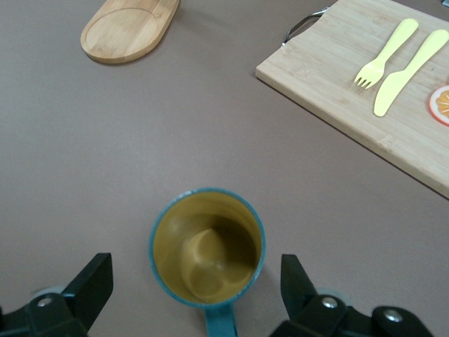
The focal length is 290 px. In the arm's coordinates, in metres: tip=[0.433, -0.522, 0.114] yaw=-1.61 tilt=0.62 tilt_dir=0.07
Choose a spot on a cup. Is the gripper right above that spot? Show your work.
Cup: at (207, 248)
Going straight down, the gripper lands at: (215, 293)
Offset right in the picture ≈ -0.008 m
Offset up in the picture ≈ 0.043 m
Picture right, in the arm's axes = (cos(yaw), sin(yaw)) = (cos(-1.61), sin(-1.61)) = (-0.039, -0.999)
Picture up, in the arm's axes = (-sin(yaw), cos(yaw)) = (0.999, -0.039)
Move = offset right * picture right + offset up * picture up = -0.008 * (-0.039, -0.999) + 0.043 * (0.999, -0.039) = (0.043, 0.006) m
Goal = tip + move = (0.433, -0.522) + (0.043, 0.006) = (0.476, -0.516) m
Distance to move = sqrt(0.043^2 + 0.006^2) = 0.043 m
Lined up (within 0.02 m)? 0.043 >= 0.02, so no
